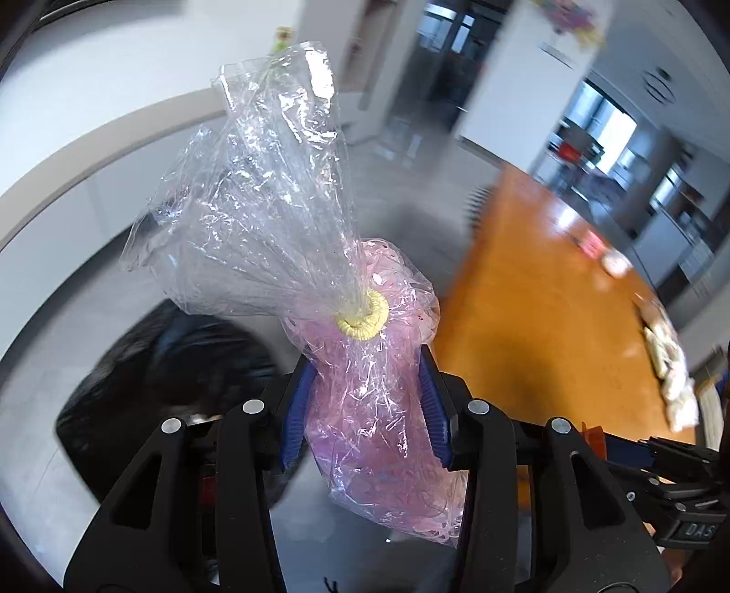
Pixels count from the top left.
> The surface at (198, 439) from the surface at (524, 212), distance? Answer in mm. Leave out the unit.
485
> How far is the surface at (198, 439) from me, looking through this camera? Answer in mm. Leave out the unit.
62
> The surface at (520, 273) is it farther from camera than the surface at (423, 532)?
Yes.
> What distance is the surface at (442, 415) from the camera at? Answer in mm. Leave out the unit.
75
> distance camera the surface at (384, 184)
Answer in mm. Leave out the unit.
1201
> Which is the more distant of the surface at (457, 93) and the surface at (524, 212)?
surface at (457, 93)
